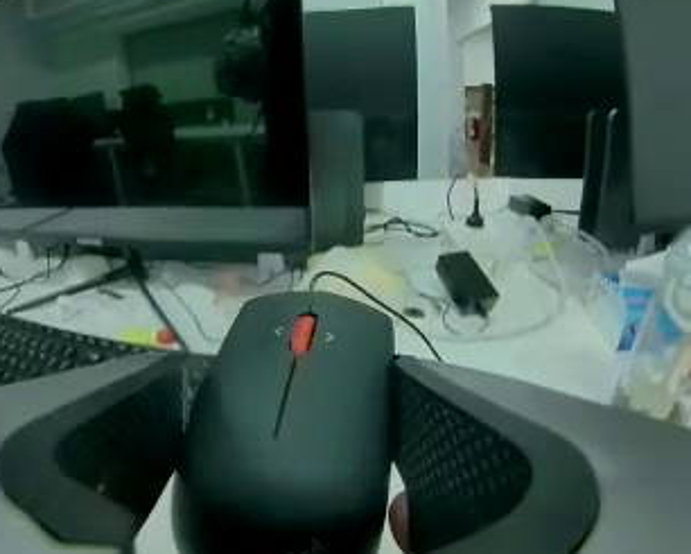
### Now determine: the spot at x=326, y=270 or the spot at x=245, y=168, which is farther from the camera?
The spot at x=326, y=270

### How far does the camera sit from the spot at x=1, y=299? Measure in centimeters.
41.1 cm

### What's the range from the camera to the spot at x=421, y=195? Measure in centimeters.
90.5 cm

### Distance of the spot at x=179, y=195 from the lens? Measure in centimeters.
35.9 cm

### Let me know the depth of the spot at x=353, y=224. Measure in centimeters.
57.2 cm

